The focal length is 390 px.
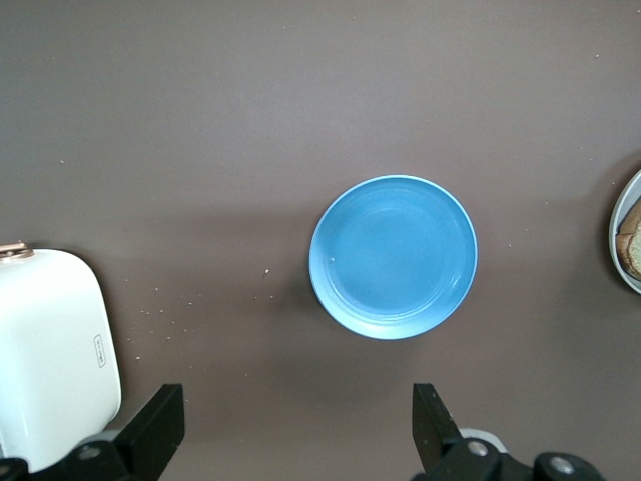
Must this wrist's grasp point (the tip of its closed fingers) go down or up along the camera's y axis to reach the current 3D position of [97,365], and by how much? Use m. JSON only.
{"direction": "down", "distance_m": 0.071}

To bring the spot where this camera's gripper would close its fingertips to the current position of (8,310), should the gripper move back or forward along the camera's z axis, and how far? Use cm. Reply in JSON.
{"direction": "forward", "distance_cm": 15.8}

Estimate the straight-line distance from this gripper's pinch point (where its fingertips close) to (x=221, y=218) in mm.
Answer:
324

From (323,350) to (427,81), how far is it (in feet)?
1.140

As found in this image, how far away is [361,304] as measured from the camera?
1.583 feet

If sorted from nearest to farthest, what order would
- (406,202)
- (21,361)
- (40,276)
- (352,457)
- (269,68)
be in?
(21,361) < (40,276) < (269,68) < (406,202) < (352,457)

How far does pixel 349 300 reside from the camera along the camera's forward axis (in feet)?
1.570

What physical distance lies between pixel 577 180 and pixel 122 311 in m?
0.580

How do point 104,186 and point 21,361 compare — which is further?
point 104,186

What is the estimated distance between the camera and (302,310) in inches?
19.18

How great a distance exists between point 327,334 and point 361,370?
7.0cm

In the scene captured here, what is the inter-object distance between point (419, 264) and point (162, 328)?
1.073 feet

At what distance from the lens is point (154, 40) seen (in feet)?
1.342

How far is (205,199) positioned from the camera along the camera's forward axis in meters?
0.449

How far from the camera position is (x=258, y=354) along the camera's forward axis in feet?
1.629

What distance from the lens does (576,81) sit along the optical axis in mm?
446

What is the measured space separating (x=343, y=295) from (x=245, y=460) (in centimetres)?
27.4

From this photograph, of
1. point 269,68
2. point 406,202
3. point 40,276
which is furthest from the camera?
point 406,202

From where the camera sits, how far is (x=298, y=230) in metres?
0.464

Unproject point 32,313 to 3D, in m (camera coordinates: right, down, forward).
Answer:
(-0.260, 0.061, 0.343)

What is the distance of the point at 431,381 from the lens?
522mm

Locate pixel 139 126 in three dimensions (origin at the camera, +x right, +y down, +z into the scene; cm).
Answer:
(-20.4, -13.1, 42.7)

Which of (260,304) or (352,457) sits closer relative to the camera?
(260,304)

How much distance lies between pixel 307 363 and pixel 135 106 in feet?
1.201

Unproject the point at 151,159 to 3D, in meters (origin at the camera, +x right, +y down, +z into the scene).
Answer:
(-0.194, -0.096, 0.435)

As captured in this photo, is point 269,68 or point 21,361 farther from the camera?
point 269,68

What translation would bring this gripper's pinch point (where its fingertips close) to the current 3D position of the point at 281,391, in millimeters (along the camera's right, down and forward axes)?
(-45, 131, 346)
